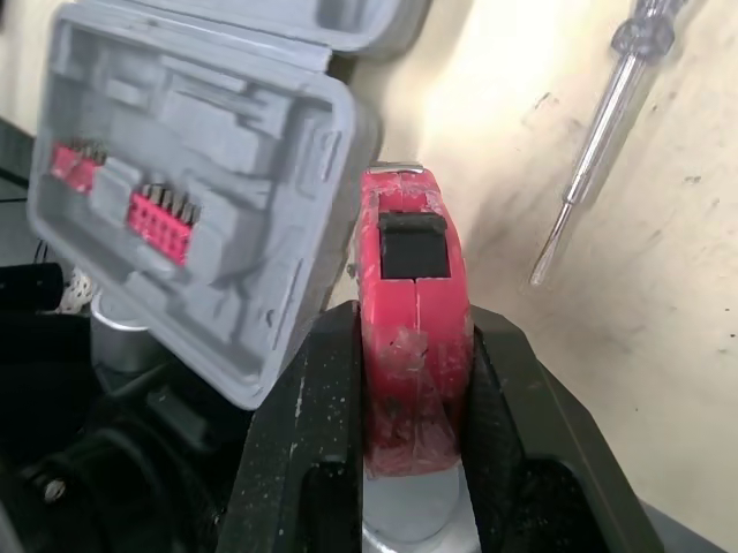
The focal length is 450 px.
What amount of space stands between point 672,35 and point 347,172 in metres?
0.09

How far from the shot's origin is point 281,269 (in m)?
0.18

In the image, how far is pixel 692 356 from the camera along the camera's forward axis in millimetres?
114

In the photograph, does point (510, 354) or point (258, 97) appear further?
point (258, 97)

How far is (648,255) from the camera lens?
0.385ft

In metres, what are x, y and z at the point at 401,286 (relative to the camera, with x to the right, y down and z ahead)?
(0.005, 0.001, 0.071)

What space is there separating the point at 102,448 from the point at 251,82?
0.620ft

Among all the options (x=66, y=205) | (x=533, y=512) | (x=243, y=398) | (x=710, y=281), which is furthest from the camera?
(x=66, y=205)

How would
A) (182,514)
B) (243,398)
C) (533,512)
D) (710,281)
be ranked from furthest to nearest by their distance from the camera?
(182,514) > (243,398) > (710,281) > (533,512)

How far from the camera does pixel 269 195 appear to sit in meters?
0.17

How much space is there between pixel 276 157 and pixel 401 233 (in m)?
0.10

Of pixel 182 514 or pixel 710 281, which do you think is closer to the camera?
pixel 710 281

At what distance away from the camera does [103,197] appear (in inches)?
8.39

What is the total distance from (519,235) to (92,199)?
0.20 metres

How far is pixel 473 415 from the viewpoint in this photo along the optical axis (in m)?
0.07

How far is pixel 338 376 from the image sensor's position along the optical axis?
6.6 centimetres

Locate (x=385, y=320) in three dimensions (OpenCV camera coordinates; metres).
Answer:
(0.002, 0.006, 0.069)

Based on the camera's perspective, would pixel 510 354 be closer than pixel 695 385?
Yes

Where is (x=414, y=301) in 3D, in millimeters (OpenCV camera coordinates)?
(7, 3, 70)

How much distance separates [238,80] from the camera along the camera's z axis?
163mm

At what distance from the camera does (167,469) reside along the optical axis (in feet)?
0.73

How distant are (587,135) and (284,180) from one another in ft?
0.34

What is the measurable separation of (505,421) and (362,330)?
0.085 ft
